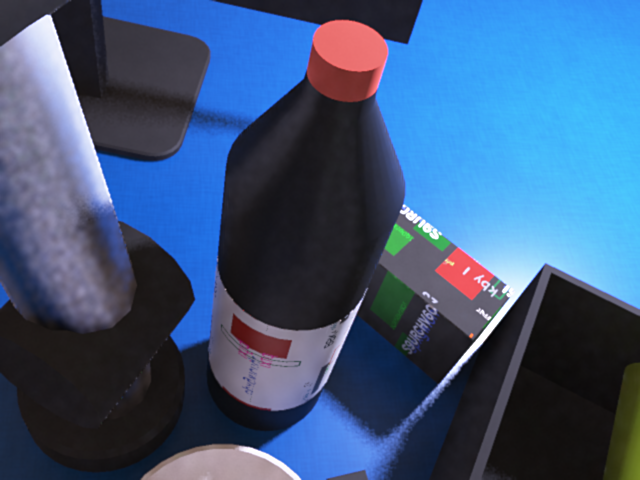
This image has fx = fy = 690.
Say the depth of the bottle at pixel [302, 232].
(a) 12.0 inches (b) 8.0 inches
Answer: a
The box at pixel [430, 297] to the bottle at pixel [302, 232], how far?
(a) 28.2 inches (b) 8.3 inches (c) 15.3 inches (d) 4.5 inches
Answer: b
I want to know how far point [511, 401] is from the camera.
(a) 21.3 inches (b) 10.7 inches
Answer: a
